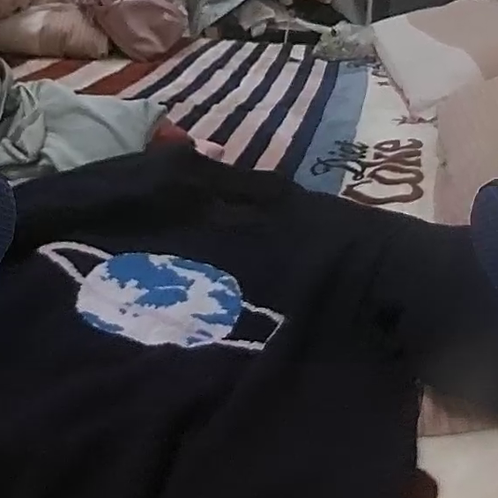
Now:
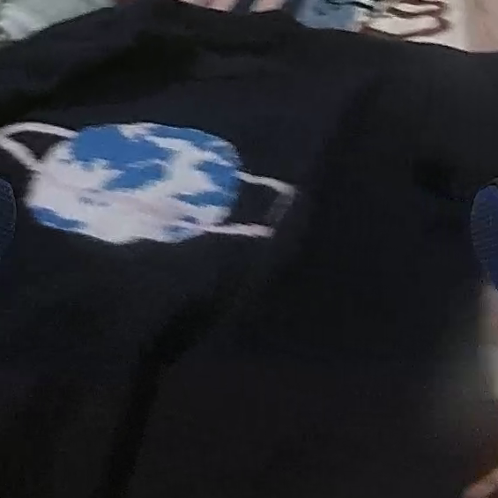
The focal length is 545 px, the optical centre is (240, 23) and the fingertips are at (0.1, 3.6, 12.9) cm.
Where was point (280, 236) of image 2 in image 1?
[272, 352]
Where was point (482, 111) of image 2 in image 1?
[433, 272]
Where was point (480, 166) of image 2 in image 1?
[433, 313]
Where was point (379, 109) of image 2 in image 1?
[355, 263]
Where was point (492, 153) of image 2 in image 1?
[436, 303]
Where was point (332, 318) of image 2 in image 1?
[306, 410]
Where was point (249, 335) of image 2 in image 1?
[246, 417]
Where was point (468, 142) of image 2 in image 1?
[419, 294]
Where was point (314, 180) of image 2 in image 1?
[300, 313]
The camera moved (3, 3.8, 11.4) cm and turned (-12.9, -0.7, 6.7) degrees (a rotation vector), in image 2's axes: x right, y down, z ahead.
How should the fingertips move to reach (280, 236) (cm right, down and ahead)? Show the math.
Same point in image 1: (272, 352)
Lens distortion: too large to triangulate
Depth ≈ 27.8 cm
Right of the camera ≈ 2.2 cm
Down from the camera ≈ 11.5 cm
Offset = (right, down, depth) − fingertips = (2.2, 11.5, 27.8) − (0.1, 3.6, 12.9) = (2.1, 7.9, 14.9) cm
Is that point where the fingertips would close? no
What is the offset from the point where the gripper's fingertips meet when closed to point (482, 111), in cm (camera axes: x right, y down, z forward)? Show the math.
Same point in image 1: (433, 272)
Lens distortion: too large to triangulate
Depth ≈ 30.0 cm
Right of the camera ≈ 14.5 cm
Down from the camera ≈ 5.3 cm
Offset = (right, down, depth) − fingertips = (14.5, 5.3, 30.0) − (0.1, 3.6, 12.9) = (14.4, 1.7, 17.1) cm
Is that point where the fingertips would close? no
